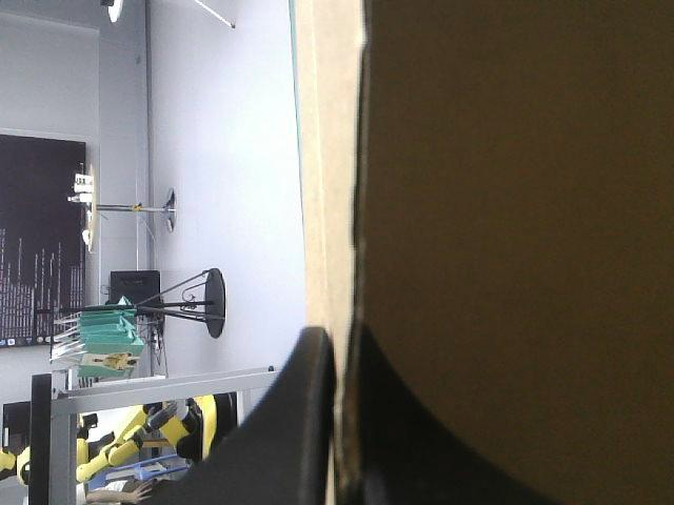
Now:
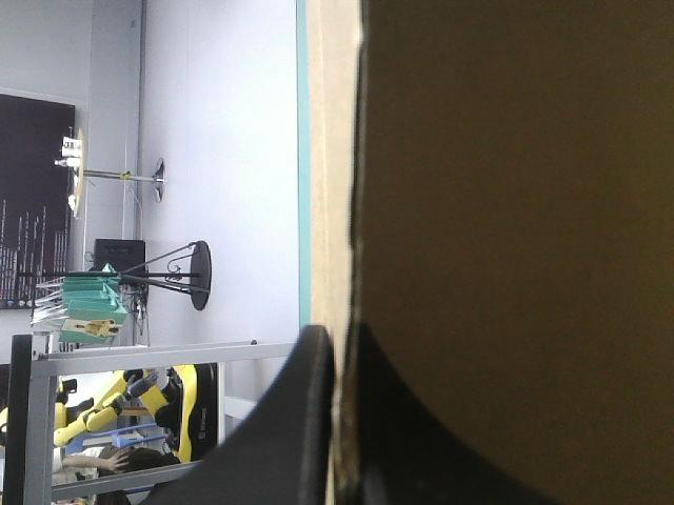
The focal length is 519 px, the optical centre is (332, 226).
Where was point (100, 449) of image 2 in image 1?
[123, 483]
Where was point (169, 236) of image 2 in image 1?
[182, 265]
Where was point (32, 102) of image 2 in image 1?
[43, 141]
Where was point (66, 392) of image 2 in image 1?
[87, 427]
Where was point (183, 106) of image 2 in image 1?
[191, 137]
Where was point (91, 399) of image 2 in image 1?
[111, 433]
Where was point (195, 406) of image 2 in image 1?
[215, 435]
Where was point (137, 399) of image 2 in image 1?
[157, 431]
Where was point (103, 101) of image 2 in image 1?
[113, 136]
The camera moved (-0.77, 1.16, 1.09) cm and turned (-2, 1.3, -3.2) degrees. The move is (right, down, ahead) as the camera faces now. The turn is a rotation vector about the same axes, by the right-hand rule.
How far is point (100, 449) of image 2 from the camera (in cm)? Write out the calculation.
Same point in image 1: (123, 483)
Lens distortion: small
Without the rotation = (123, 483) rotated by (2, -1.3, 3.2) degrees = (99, 451)
Parallax in y = 451 - 449 = 2 px, too small to triangulate
Estimated depth ~ 225.8 cm
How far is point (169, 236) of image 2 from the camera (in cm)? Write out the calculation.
Same point in image 1: (182, 265)
Lens distortion: small
Without the rotation = (182, 265) rotated by (2, -1.3, 3.2) degrees = (168, 238)
Parallax in y = 238 - 236 = 2 px, too small to triangulate
Estimated depth ~ 353.5 cm
